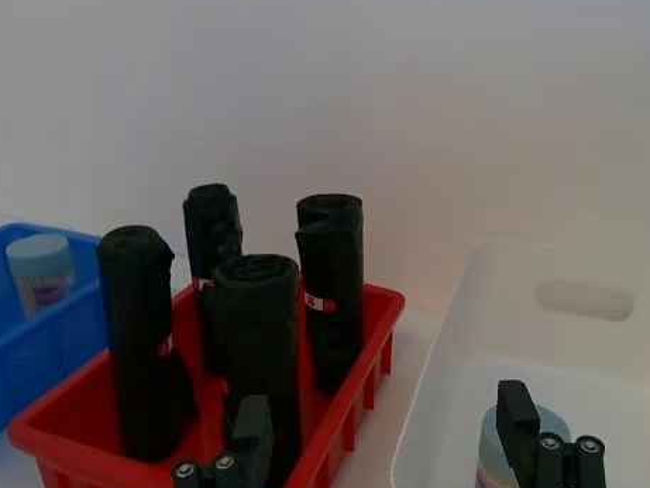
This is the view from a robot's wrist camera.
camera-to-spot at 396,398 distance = 45cm.
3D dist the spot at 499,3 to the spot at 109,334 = 38cm.
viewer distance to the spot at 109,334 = 35cm.
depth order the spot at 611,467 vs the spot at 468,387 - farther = The spot at 468,387.
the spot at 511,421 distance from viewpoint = 15cm.
